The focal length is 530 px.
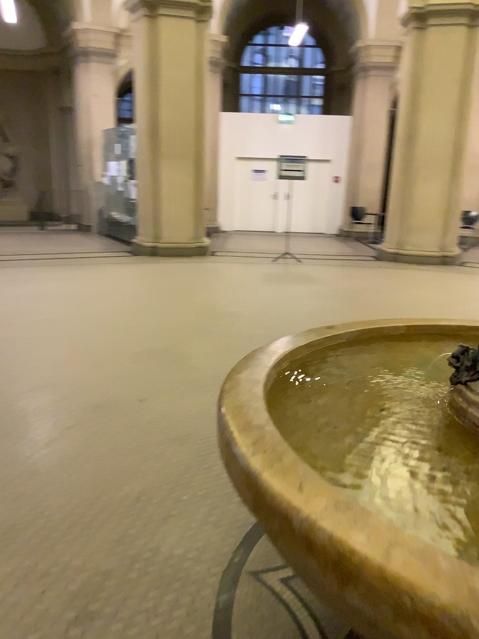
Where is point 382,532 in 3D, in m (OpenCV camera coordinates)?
(0.25, 0.38, 0.93)

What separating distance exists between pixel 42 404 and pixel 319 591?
105 inches

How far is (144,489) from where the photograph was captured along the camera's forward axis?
2.41 metres

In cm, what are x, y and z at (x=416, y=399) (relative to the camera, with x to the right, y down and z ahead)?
(61, 30, 181)

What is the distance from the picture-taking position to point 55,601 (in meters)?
1.77

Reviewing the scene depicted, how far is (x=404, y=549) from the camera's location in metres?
0.89

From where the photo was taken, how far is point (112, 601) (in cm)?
177

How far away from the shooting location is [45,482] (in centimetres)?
244

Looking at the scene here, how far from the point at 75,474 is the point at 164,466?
42cm

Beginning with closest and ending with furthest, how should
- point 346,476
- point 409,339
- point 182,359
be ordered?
point 346,476 < point 409,339 < point 182,359

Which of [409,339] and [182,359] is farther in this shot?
[182,359]

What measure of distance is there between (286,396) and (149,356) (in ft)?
8.28

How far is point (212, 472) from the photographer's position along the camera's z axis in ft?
8.45

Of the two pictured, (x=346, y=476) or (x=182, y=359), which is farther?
(x=182, y=359)

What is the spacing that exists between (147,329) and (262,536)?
9.65 feet

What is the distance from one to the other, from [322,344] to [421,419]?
0.53 metres

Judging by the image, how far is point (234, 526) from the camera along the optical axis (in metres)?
2.19

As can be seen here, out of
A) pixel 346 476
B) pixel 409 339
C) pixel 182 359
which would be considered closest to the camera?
pixel 346 476

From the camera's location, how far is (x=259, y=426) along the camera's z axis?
1.31m

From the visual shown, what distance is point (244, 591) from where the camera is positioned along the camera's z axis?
1.83 meters

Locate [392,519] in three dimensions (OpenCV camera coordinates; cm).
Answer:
(34, 46, 118)

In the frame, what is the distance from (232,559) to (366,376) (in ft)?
2.76
